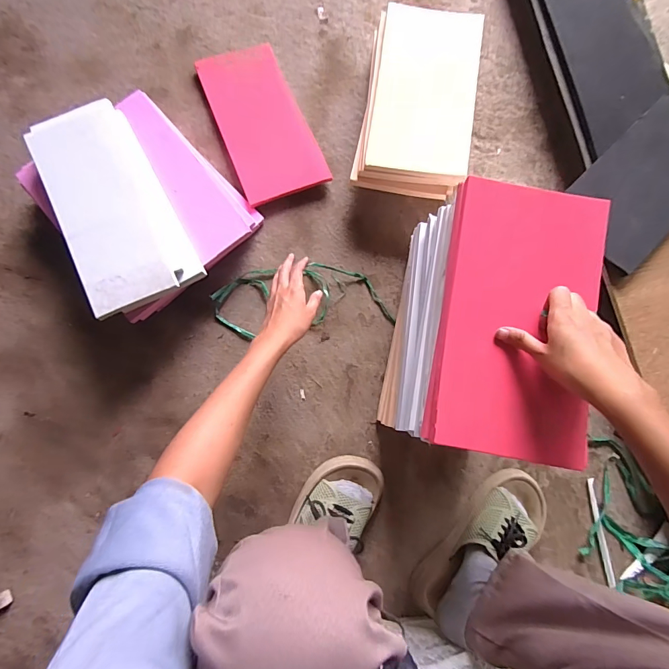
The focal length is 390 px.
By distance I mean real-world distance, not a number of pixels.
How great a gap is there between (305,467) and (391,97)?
2.037 ft

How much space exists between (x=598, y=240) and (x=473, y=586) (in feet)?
1.478

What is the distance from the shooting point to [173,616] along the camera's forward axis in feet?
0.770

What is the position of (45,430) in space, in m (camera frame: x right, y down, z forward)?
(-0.448, 0.149, 0.603)

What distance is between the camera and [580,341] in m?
0.341

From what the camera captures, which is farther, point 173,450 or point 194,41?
point 194,41

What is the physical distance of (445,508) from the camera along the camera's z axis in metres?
0.603

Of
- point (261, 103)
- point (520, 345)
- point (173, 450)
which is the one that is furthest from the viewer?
point (261, 103)

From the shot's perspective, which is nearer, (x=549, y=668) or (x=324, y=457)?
(x=549, y=668)

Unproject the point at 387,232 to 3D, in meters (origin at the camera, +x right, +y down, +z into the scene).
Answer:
(0.090, -0.173, 0.661)

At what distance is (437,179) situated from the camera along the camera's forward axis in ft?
1.935

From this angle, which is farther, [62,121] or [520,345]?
[62,121]

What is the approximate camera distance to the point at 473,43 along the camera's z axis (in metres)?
0.614

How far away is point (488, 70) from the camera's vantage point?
709 mm

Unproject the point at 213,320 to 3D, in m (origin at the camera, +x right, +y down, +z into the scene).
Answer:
(-0.198, -0.022, 0.635)

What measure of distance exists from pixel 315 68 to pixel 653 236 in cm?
62.7

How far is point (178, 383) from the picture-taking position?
62.4cm

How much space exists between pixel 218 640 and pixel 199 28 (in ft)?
2.969

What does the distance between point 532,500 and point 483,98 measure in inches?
27.02

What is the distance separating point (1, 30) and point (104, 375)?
0.658 m

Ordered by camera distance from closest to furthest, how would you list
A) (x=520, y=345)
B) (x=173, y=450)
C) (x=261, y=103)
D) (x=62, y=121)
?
(x=173, y=450), (x=520, y=345), (x=62, y=121), (x=261, y=103)

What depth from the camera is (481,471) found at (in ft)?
2.051

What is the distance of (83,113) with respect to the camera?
58.0 cm
